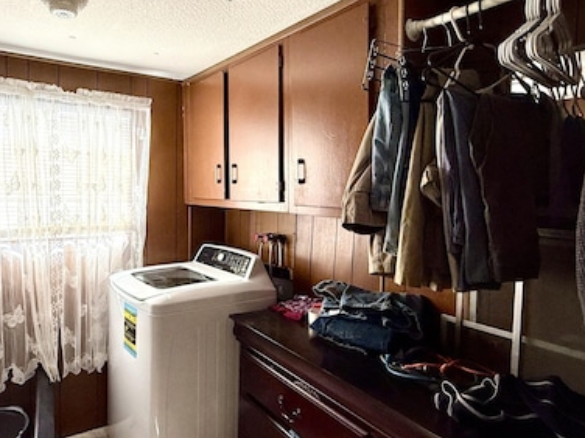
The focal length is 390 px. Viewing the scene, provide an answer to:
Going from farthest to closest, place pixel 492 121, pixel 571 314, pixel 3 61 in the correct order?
pixel 3 61 > pixel 571 314 > pixel 492 121

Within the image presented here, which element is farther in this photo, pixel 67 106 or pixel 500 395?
pixel 67 106

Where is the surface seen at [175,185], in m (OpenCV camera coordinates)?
(-0.81, -0.23, 2.52)

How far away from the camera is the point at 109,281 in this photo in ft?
6.76

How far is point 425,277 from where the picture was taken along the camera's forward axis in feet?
3.76

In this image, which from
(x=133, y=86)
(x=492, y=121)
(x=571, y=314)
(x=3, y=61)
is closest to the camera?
(x=492, y=121)

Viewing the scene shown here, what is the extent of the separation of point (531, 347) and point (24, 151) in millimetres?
2321

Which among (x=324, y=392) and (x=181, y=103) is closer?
(x=324, y=392)

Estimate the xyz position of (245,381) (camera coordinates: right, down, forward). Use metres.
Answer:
(-0.24, 0.73, 1.79)

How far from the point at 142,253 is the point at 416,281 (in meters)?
1.76

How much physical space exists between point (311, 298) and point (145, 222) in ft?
3.71

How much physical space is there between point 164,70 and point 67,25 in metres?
0.75

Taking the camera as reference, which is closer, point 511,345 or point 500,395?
point 500,395

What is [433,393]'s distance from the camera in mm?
1284

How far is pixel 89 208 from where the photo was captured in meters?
2.09

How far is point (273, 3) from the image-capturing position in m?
1.52

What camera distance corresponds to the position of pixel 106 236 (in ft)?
7.16

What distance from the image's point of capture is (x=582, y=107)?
1401mm

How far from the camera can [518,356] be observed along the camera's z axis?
1.44 meters

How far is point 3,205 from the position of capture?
1.81 meters

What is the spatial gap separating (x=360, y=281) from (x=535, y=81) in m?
1.05

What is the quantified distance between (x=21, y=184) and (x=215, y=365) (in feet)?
4.56

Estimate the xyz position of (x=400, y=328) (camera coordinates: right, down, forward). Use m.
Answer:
(0.36, 0.39, 1.52)
